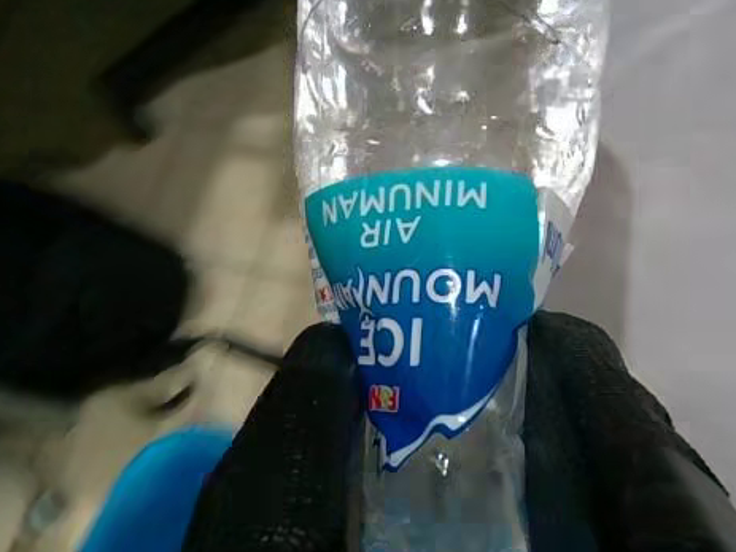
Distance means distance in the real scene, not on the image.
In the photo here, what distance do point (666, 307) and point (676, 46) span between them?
0.268 ft

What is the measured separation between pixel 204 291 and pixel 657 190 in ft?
2.25

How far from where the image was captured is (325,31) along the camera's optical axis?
0.384ft

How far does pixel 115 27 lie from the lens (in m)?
0.96

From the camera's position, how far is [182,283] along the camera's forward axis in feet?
2.53

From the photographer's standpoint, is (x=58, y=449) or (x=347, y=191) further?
(x=58, y=449)

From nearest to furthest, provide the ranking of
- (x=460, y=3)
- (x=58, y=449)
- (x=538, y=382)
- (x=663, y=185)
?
1. (x=538, y=382)
2. (x=460, y=3)
3. (x=663, y=185)
4. (x=58, y=449)

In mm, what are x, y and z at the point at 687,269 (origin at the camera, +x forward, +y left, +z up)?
(164, -83, 2)

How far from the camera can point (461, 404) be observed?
8.0cm

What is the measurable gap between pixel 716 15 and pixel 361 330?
16.9cm

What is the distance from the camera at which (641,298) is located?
0.17 meters

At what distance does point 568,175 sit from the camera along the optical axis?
0.10 meters

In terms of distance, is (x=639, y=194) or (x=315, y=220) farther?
(x=639, y=194)

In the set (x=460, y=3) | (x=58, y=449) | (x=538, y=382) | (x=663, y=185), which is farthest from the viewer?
(x=58, y=449)

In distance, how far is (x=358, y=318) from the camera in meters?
0.08

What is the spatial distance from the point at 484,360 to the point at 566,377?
11 millimetres

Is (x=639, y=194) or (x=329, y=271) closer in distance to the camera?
(x=329, y=271)

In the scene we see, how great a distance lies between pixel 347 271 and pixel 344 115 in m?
0.04

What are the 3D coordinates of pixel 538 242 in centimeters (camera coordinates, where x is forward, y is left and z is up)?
(8.7, -2.3, 0.4)

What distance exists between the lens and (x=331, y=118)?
110mm

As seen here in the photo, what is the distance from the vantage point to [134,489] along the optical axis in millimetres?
385

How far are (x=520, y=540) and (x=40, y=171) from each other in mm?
978

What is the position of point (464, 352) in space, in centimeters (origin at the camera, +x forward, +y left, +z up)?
(8.0, -1.2, -1.0)
